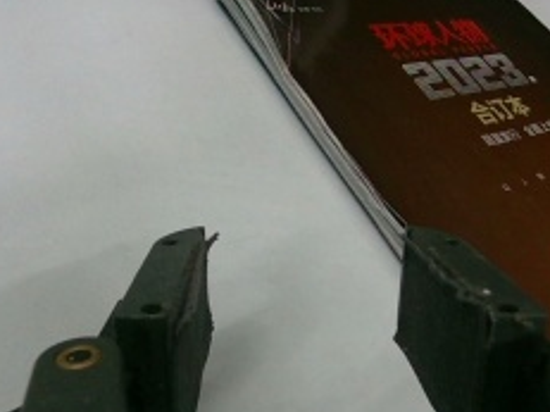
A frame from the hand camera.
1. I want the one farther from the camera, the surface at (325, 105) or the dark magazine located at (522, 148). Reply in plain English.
In terms of distance to the camera, between the surface at (325, 105) and the dark magazine located at (522, 148) the larger belongs to the dark magazine located at (522, 148).
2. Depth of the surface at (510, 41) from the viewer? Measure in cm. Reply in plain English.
Looking through the camera, the surface at (510, 41) is about 28.9 cm away.
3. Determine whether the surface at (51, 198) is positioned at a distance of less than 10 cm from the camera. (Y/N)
N.
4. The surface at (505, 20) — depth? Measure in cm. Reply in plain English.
The surface at (505, 20) is at a depth of 30.5 cm.
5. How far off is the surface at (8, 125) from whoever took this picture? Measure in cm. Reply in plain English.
From the look of it, the surface at (8, 125) is 14.9 cm from the camera.
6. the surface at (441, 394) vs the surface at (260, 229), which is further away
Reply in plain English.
Out of the surface at (441, 394) and the surface at (260, 229), the one further from the camera is the surface at (260, 229).
